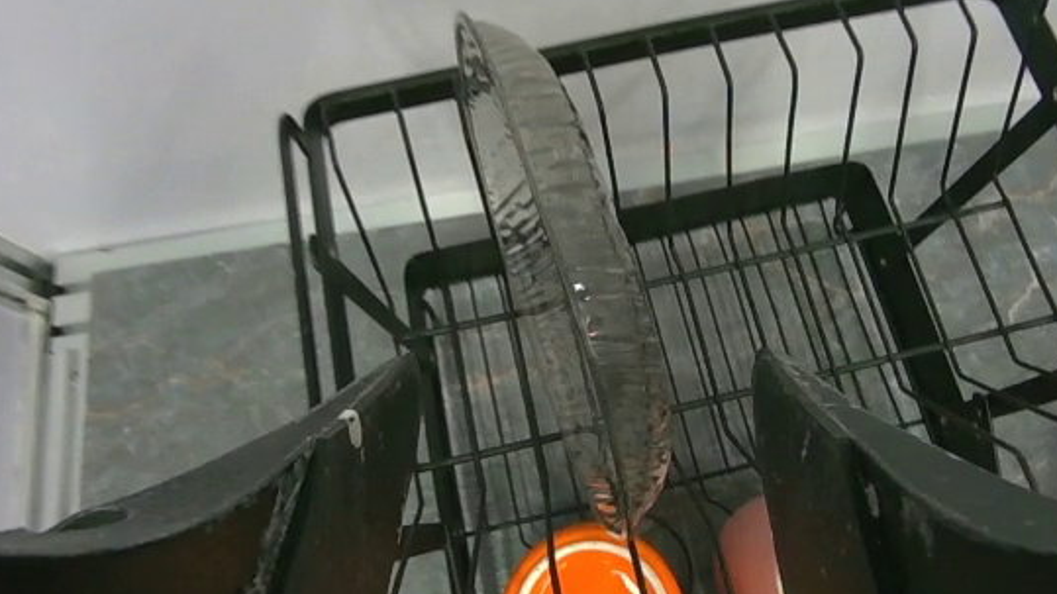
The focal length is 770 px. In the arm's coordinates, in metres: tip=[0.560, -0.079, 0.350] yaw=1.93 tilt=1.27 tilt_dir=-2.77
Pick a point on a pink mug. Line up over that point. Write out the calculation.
Pink mug: at (750, 559)
Spot straight below the gripper: (587, 390)
Error right in the image: about 0.067 m
Error up in the image: about -0.025 m
Image right, in the arm's axes = (cos(yaw), sin(yaw)) = (cos(1.93), sin(1.93)) = (-0.352, 0.936)
Image up, in the arm's axes = (-sin(yaw), cos(yaw)) = (-0.936, -0.352)
Move = error right * image right + error up * image up = 0.067 * (-0.352, 0.936) + (-0.025) * (-0.936, -0.352) = (0.000, 0.072) m
Target = tip + move = (0.560, -0.079) + (0.000, 0.072) = (0.560, -0.007) m
Length of the move = sqrt(0.000^2 + 0.072^2) = 0.072 m
Lined up already (within 0.02 m)? 0.072 >= 0.02, so no
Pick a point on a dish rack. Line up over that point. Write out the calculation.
Dish rack: at (1010, 283)
Spot straight below the gripper: (587, 390)
Error right in the image: about 0.266 m
Error up in the image: about 0.147 m
Image right, in the arm's axes = (cos(yaw), sin(yaw)) = (cos(1.93), sin(1.93)) = (-0.352, 0.936)
Image up, in the arm's axes = (-sin(yaw), cos(yaw)) = (-0.936, -0.352)
Move = error right * image right + error up * image up = 0.266 * (-0.352, 0.936) + 0.147 * (-0.936, -0.352) = (-0.231, 0.197) m
Target = tip + move = (0.560, -0.079) + (-0.231, 0.197) = (0.329, 0.118) m
Length of the move = sqrt((-0.231)^2 + 0.197^2) = 0.304 m
Lined up already (within 0.02 m)? 0.304 >= 0.02, so no
